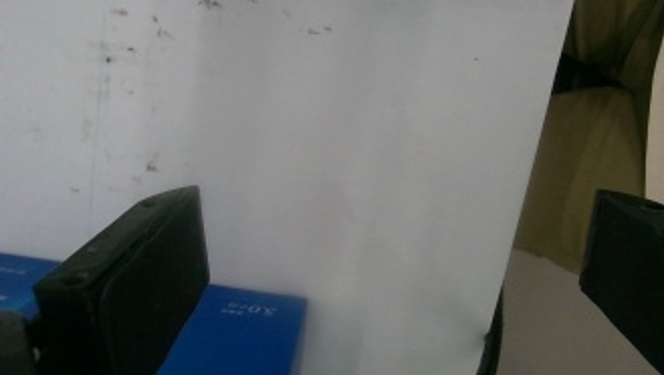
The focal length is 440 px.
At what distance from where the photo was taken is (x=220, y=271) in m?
0.318

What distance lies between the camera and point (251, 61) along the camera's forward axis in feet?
0.948

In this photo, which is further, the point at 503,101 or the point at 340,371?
the point at 340,371

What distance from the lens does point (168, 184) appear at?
30.9cm

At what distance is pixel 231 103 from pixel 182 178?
0.204ft

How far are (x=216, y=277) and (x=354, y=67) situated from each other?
0.176 m

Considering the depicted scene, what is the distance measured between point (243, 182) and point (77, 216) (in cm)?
12.2

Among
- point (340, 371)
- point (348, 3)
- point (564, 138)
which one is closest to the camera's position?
point (348, 3)

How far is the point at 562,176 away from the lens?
38.6 centimetres

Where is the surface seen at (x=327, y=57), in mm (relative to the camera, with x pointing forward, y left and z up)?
(286, 2, 85)

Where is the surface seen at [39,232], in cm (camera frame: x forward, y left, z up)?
(32.0, 20.9, -3.2)

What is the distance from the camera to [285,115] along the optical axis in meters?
0.295

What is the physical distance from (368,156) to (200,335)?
15.3 cm

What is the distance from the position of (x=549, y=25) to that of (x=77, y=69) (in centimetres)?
31.3

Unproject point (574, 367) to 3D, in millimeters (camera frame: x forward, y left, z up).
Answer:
(1017, -574, -428)

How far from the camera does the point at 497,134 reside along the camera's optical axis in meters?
0.290

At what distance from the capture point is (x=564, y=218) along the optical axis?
0.389 meters

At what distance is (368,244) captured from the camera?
1.015 feet

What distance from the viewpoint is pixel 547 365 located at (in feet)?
3.351

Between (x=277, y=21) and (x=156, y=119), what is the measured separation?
105mm

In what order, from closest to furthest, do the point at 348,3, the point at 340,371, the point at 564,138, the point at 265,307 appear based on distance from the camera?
1. the point at 348,3
2. the point at 265,307
3. the point at 340,371
4. the point at 564,138

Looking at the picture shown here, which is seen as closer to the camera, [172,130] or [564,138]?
[172,130]

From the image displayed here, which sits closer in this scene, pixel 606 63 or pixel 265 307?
pixel 265 307
